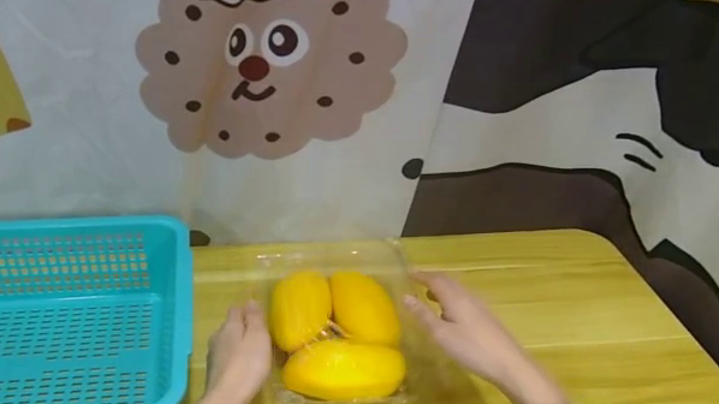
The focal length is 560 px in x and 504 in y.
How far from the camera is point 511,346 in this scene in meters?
0.443

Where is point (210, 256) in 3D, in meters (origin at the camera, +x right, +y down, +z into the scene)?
(-0.185, 0.074, 0.681)

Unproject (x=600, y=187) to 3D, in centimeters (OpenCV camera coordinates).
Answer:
(31.2, -1.8, 79.3)

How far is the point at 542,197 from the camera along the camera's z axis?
0.781m

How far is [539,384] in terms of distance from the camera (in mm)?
423

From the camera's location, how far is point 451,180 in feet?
2.355

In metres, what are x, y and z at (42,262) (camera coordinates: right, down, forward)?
(-0.341, 0.070, 0.564)

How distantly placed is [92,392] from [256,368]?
18.8 cm

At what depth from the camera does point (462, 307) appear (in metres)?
0.477

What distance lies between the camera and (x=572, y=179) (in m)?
0.775

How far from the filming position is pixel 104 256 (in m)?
0.577

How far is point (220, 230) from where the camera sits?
26.77 inches

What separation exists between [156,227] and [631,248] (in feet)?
1.954

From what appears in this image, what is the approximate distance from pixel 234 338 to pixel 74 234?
0.235 meters

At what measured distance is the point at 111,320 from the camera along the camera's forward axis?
570 millimetres

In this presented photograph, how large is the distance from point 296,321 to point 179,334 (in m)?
0.143
